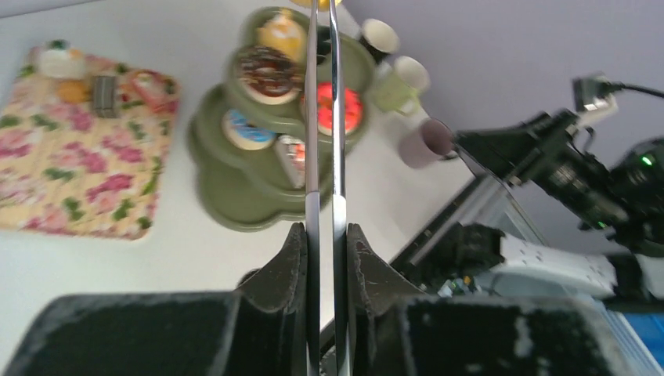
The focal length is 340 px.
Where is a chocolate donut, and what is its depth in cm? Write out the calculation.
Pixel: (268, 70)
Edges: (239, 53), (295, 88)
Size in pixels = sqrt((295 - 239)**2 + (88 - 53)**2) = 66 px
True size ~ 7.1 cm
Depth = focal length * true size / size in pixels = 340 * 7.1 / 66 = 36.6 cm
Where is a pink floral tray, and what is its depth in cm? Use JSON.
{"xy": [81, 160], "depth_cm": 49.8}
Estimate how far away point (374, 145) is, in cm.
74.5
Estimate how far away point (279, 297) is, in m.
0.072
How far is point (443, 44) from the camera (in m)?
0.787
